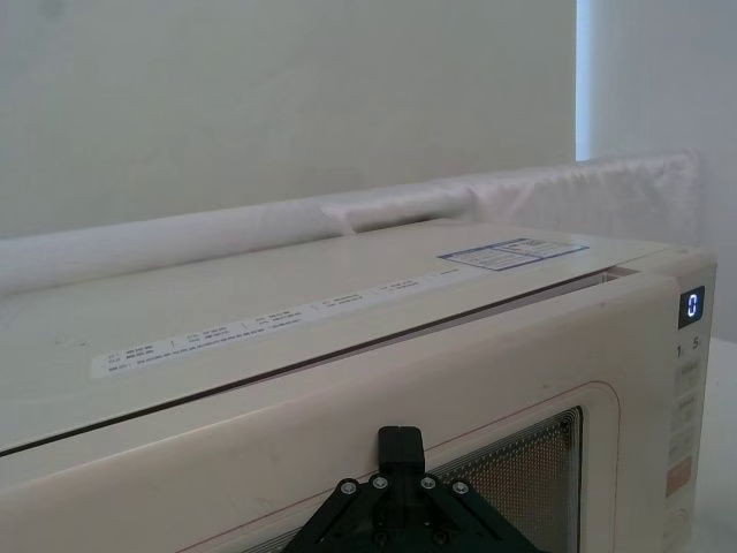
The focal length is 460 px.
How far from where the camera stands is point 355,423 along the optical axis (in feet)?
0.559

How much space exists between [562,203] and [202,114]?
497 millimetres

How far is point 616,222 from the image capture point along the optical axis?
73.6 centimetres

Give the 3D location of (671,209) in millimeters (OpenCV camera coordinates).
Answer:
(526, -119, 795)

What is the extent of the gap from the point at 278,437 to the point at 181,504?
38 mm

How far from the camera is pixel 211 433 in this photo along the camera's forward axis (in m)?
0.155

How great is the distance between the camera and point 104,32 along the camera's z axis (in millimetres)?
440

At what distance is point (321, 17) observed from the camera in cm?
55.3

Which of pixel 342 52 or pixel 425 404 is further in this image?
pixel 342 52

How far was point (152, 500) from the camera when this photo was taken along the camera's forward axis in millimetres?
150

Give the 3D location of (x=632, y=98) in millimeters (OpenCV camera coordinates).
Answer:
(476, -327, 829)

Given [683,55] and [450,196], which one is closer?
[450,196]

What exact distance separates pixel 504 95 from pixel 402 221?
364mm

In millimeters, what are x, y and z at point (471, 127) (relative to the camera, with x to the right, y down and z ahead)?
(154, -233, 712)

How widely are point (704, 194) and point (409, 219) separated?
23.99 inches

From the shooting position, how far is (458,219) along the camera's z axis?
566 mm

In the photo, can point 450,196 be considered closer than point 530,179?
Yes

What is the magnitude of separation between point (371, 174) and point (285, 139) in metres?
0.130

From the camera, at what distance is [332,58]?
0.569 meters

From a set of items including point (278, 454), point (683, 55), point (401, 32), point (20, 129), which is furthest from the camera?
point (683, 55)

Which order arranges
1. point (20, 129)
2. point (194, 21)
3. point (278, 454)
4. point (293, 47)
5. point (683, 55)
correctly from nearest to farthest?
point (278, 454), point (20, 129), point (194, 21), point (293, 47), point (683, 55)

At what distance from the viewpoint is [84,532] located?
14.4 cm

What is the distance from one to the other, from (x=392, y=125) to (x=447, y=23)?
17.7 cm
